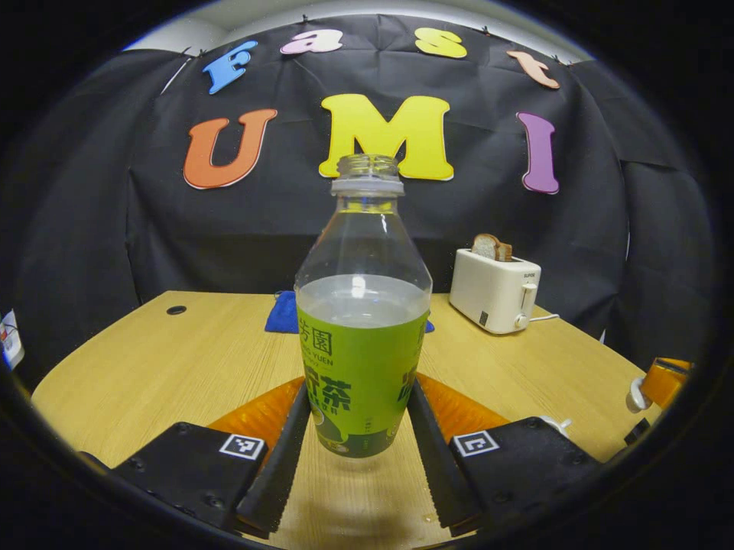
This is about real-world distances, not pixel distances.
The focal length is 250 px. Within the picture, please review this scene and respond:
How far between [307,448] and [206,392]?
157 millimetres

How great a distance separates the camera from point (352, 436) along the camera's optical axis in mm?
102

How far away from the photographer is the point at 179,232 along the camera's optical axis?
0.527 metres

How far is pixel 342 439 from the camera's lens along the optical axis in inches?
4.10

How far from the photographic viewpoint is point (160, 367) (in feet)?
0.795

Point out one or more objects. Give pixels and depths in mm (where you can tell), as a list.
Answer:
- water bottle [362,336]
- wooden table [187,359]: 281 mm

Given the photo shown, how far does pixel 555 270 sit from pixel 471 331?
1.424 ft

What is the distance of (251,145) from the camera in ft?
1.659

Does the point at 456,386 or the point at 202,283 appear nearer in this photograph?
the point at 456,386

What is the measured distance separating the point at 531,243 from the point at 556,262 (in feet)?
0.404

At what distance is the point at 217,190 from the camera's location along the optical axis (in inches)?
20.32

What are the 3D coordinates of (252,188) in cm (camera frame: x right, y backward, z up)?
(-28.1, -52.6, 24.8)

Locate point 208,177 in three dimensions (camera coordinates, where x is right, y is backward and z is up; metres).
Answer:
(-0.423, -0.509, 0.305)

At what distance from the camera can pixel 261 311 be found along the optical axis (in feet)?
1.606

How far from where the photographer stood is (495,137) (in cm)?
49.5

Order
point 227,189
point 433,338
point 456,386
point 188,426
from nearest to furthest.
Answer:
point 188,426 → point 456,386 → point 433,338 → point 227,189

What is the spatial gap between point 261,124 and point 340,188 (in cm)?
64.7

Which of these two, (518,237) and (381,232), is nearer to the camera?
(381,232)
